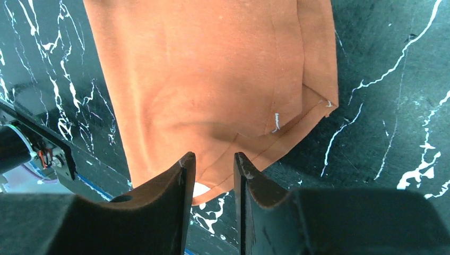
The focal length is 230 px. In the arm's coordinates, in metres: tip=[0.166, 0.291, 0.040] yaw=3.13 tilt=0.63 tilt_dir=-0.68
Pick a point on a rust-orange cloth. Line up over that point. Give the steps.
Rust-orange cloth: pixel (219, 67)
Where the gripper would land: (230, 140)
Offset right in the image ≈ -0.009 m
Offset up in the image ≈ 0.052 m
Image right, in the arm's axes = (cos(yaw), sin(yaw)) = (cos(3.13), sin(3.13)) = (-1.000, 0.012)
Image up, in the arm's axes = (-sin(yaw), cos(yaw)) = (-0.012, -1.000)
Move = offset right * image right + offset up * image up = -0.009 * (-1.000, 0.012) + 0.052 * (-0.012, -1.000) = (0.008, -0.052) m
Target = tip + move = (0.166, 0.291) + (0.008, -0.052) = (0.174, 0.239) m
Distance to move = sqrt(0.008^2 + (-0.052)^2) = 0.053 m
Lined up before moving (within 0.02 m)? 0.053 >= 0.02, so no
